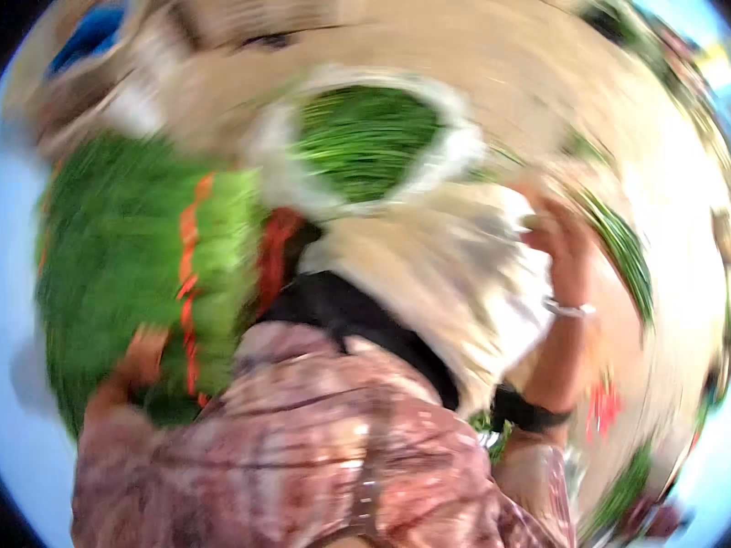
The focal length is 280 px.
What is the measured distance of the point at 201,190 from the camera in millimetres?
510

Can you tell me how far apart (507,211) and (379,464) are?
329 millimetres

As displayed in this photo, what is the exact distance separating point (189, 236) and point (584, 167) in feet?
3.00

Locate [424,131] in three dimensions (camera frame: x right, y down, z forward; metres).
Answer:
(0.166, -0.408, 0.716)

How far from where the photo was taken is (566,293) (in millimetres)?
253

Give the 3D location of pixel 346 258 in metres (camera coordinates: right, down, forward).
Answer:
(-0.026, -0.021, 0.390)

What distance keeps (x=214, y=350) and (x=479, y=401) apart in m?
0.50

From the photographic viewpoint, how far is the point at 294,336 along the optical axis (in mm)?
321

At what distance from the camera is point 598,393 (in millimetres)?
467

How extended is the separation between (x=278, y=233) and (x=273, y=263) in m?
0.08

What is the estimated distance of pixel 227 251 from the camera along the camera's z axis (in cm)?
49.9

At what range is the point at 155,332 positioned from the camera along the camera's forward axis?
1.436ft

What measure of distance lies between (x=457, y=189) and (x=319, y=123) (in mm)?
522

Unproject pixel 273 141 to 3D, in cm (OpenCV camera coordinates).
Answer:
(-26.8, -37.9, 70.9)

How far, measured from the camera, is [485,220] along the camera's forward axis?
349 mm

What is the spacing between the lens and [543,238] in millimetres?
275

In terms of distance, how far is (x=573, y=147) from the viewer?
0.93 m

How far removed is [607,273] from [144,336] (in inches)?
39.14
